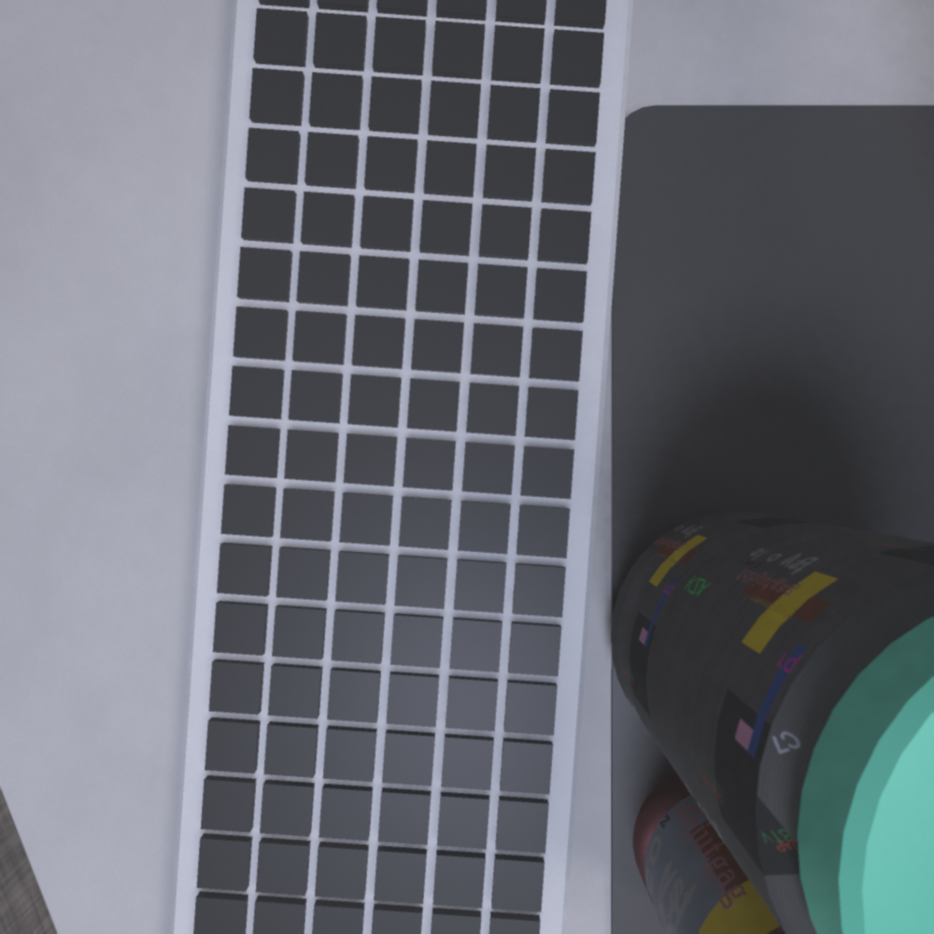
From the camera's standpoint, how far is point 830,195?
219 mm

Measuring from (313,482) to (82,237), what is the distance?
0.390ft

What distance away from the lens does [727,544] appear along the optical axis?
0.170m

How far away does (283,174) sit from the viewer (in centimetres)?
20.4

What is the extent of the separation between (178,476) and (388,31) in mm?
161

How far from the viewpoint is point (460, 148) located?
204 mm

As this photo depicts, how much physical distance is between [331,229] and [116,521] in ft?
0.407

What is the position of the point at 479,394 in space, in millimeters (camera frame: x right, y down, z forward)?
(4, -23, 205)

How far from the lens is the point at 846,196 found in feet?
0.717

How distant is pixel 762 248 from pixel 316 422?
16.2cm

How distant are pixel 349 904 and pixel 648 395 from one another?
194 mm

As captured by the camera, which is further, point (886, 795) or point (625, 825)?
point (625, 825)

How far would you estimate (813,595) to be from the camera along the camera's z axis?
11.9cm

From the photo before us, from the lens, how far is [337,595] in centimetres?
20.5

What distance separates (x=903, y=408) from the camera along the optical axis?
219mm

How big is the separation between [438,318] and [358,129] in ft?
0.216

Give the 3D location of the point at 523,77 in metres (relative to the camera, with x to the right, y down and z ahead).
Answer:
(0.018, -0.124, 0.204)

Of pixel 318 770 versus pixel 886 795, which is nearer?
pixel 886 795

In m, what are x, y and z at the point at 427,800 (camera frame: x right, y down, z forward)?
(-0.013, 0.107, 0.205)

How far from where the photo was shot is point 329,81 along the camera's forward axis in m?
0.204
